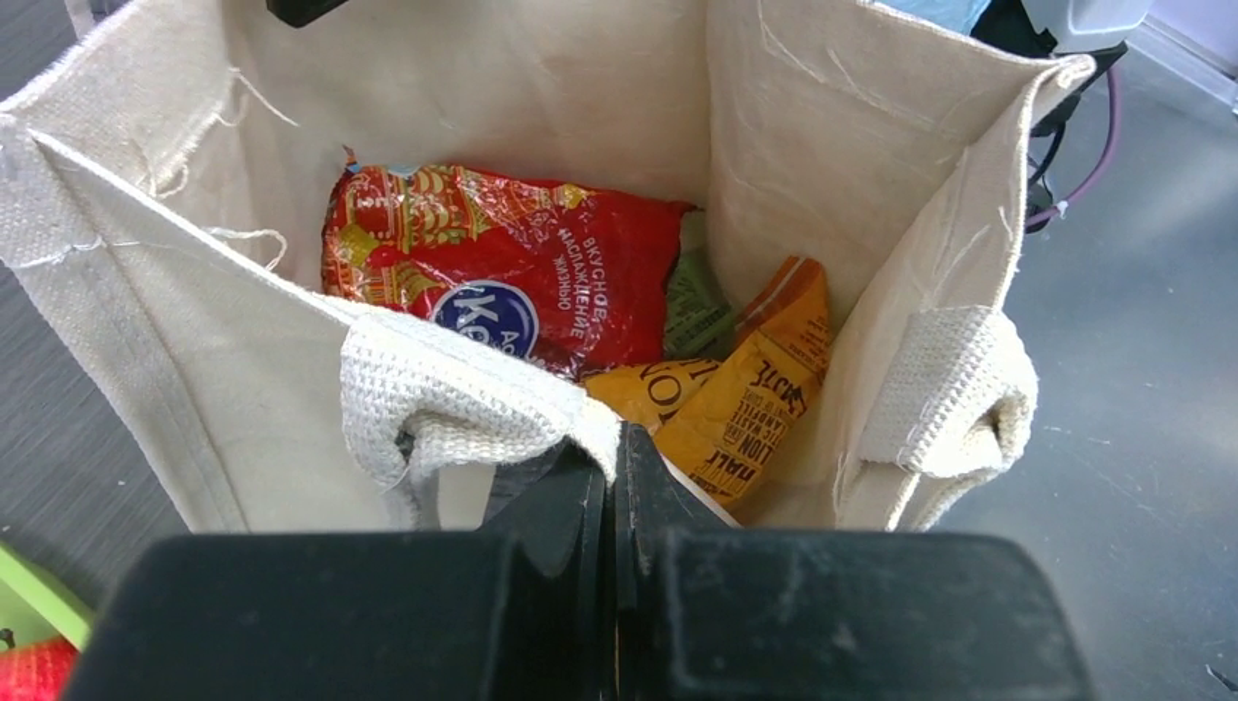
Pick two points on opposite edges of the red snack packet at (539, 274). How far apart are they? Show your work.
Actual span ≈ 18.7 cm
Edges: (323, 238), (664, 296)
Span in pixels = √((664 - 323)² + (296 - 238)²) = 346 px
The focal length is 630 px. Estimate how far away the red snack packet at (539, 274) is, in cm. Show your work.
Depth = focal length × actual span / span in pixels = 630 × 18.7 / 346 = 34.0 cm
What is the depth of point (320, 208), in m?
0.321
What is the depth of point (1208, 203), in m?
0.586
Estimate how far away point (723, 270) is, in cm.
36.9
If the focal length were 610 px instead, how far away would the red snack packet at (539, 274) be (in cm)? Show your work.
Depth = focal length × actual span / span in pixels = 610 × 18.7 / 346 = 33.0 cm
